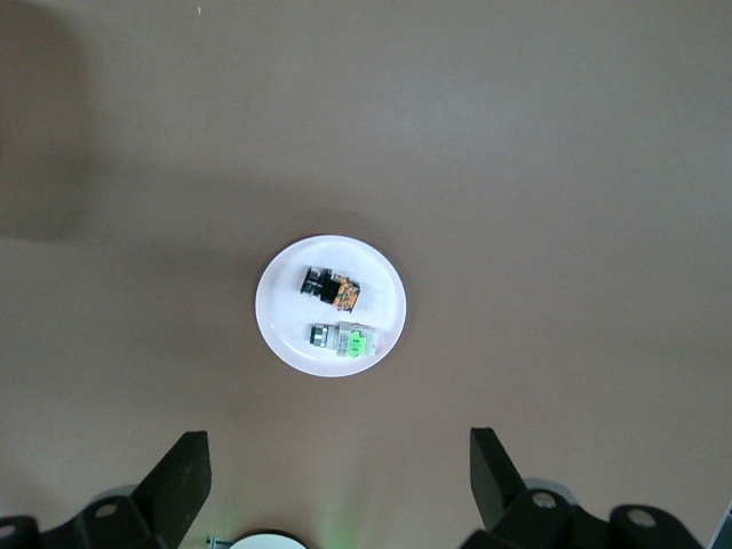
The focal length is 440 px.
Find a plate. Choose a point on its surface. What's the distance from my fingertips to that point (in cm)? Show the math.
Where the fingertips would meet: at (339, 437), depth ≈ 16.4 cm
Plate: at (288, 311), depth ≈ 55.2 cm
Ahead = object depth − fingertip depth = 55.2 − 16.4 = 38.8 cm
Right of the fingertips ≈ -8.9 cm
Down from the fingertips ≈ -1.6 cm
Total distance = √(ahead² + right² + down²) = √(38.8² + (-8.9)² + (-1.6)²) = 39.8 cm
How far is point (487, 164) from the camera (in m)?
0.516
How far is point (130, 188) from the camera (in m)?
0.510
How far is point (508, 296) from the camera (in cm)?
56.4
